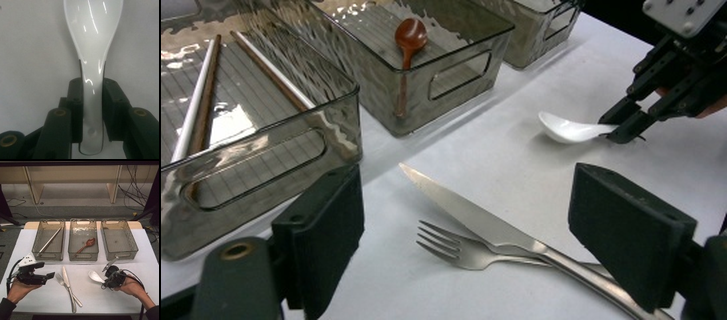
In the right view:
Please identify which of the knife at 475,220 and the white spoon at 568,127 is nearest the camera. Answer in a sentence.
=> The nearer to the camera, of the knife at 475,220 and the white spoon at 568,127, is the knife.
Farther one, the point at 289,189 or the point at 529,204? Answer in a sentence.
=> From the camera's viewpoint, the farther of the point at 289,189 and the point at 529,204 is the point at 529,204.
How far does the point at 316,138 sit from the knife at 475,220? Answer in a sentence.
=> The distance from the knife at 475,220 to the point at 316,138 is 6.2 in.
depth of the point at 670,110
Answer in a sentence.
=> The distance between the lens and the point at 670,110 is 10.1 in.
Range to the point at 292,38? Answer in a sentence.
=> Along the camera's viewing axis, the point at 292,38 is 9.7 in out.
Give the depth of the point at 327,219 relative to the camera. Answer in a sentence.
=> As far as I can tell, the point at 327,219 is 2.8 in from the camera.
